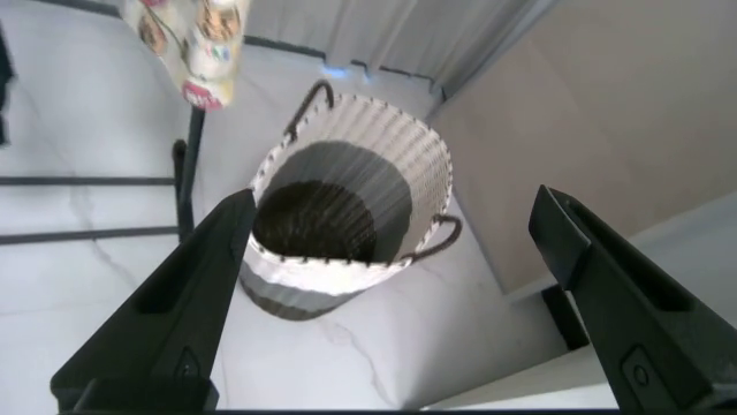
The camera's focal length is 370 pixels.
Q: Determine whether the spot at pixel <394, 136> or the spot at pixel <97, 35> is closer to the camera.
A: the spot at pixel <394, 136>
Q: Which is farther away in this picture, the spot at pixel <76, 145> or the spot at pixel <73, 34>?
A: the spot at pixel <73, 34>
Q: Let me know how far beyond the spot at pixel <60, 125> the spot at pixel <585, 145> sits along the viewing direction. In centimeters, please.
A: ~21.6 cm
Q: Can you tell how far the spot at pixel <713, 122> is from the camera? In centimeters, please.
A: ~93.1 cm
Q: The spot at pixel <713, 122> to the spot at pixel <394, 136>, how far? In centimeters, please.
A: ~81.0 cm
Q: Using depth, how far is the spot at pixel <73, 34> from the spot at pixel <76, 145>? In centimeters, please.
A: ~40.2 cm
